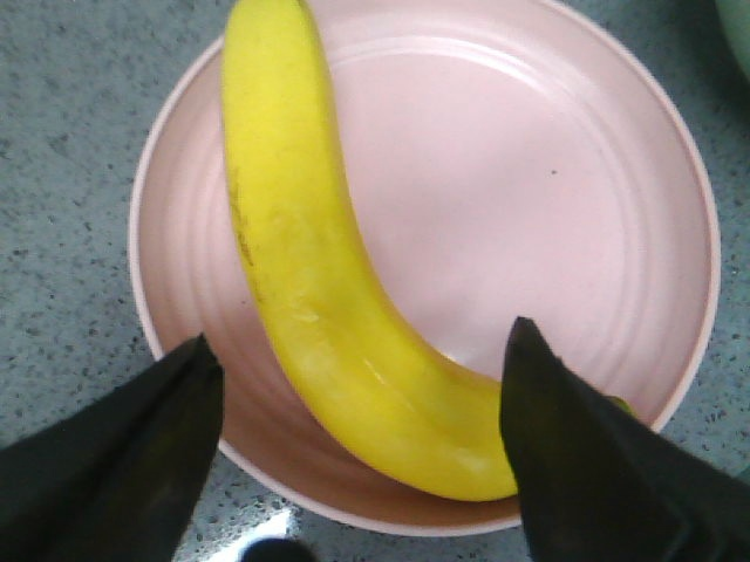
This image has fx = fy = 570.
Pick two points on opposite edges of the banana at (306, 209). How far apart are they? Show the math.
Physical span ~ 15.4 cm
Opposite edges: (224, 47), (452, 497)
Span in the image = sqrt((452 - 224)**2 + (497 - 47)**2) = 504 px
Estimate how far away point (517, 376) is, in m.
0.108
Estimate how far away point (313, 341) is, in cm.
15.8
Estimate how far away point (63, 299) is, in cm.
20.4
